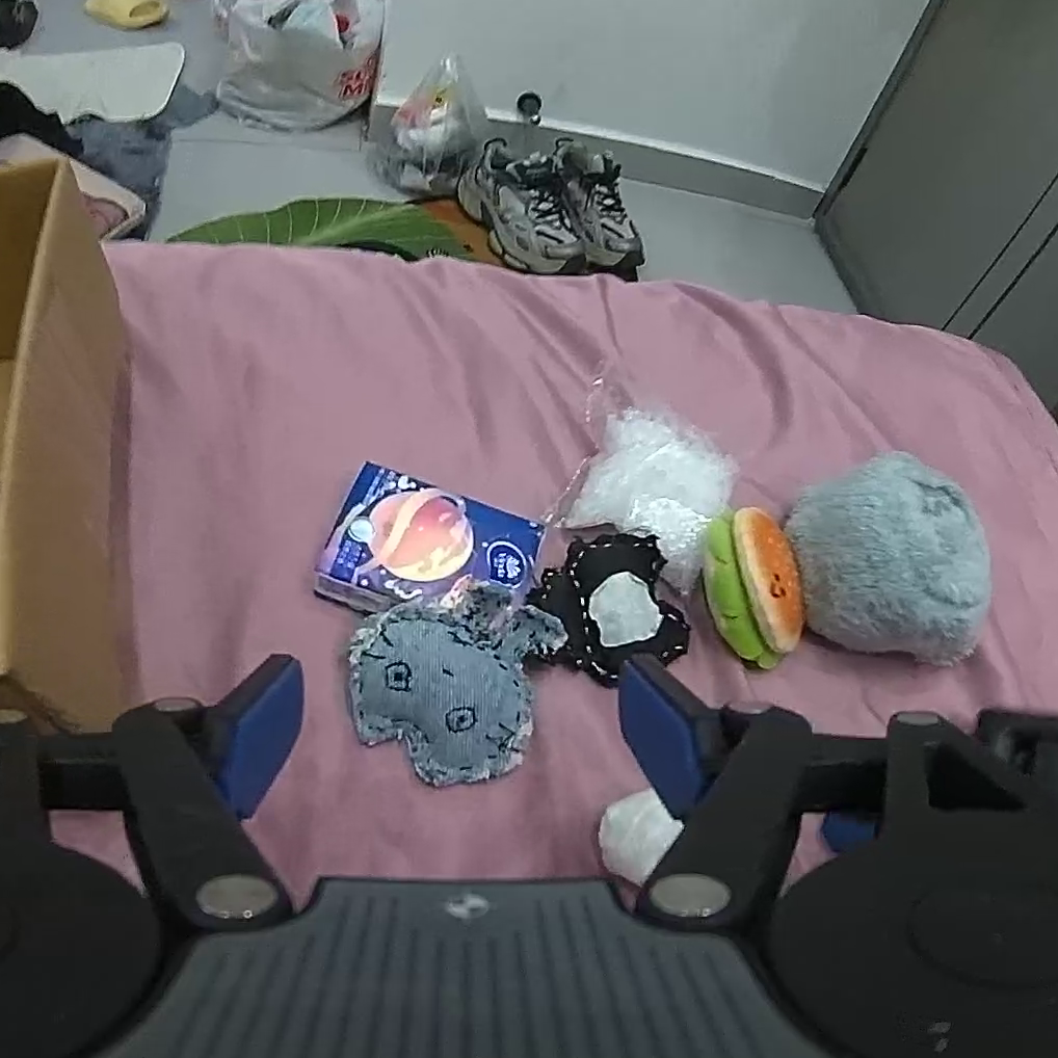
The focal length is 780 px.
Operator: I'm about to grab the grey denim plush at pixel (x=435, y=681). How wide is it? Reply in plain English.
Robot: A grasp on the grey denim plush at pixel (x=435, y=681) requires a jaw opening of about 2.5in.
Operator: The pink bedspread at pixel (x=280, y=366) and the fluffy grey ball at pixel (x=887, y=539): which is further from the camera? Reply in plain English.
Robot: Between the pink bedspread at pixel (x=280, y=366) and the fluffy grey ball at pixel (x=887, y=539), the greater distance from the camera belongs to the pink bedspread.
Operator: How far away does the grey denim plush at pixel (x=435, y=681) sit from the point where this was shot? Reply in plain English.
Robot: From the lens, the grey denim plush at pixel (x=435, y=681) is about 9.4in away.
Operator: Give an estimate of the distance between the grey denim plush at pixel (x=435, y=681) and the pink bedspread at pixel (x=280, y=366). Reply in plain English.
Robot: As the crow flies, the grey denim plush at pixel (x=435, y=681) to the pink bedspread at pixel (x=280, y=366) is 6.1in.
